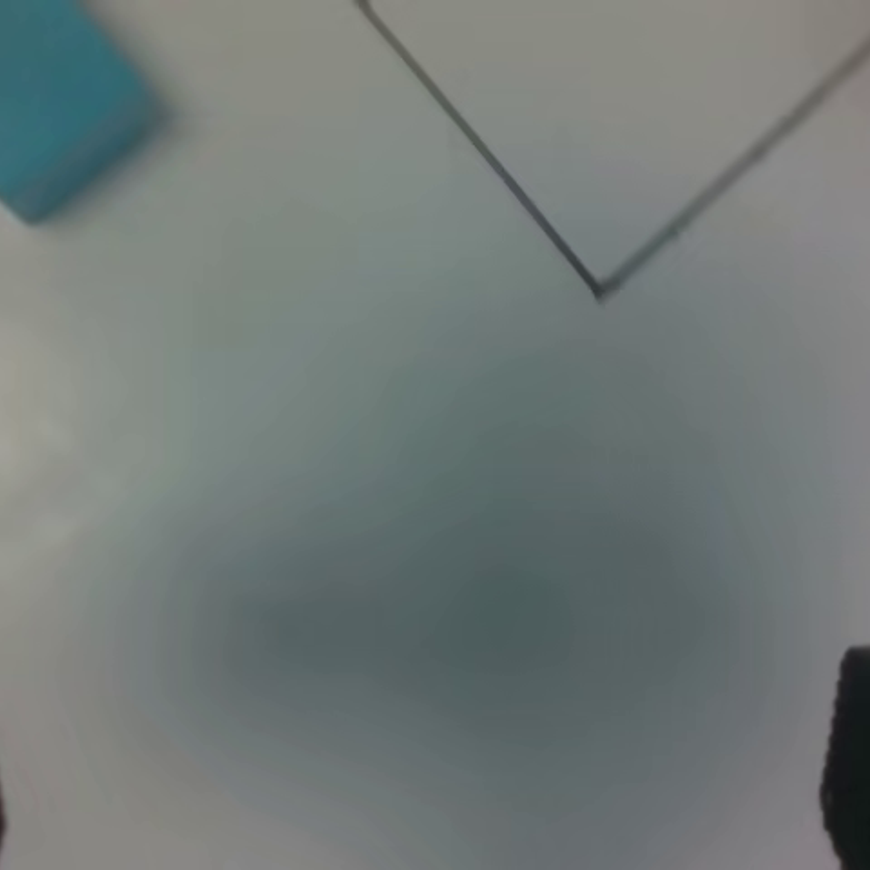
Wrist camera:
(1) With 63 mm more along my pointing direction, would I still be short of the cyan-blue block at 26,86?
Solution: Yes.
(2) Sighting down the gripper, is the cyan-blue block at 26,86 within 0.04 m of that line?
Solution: No.
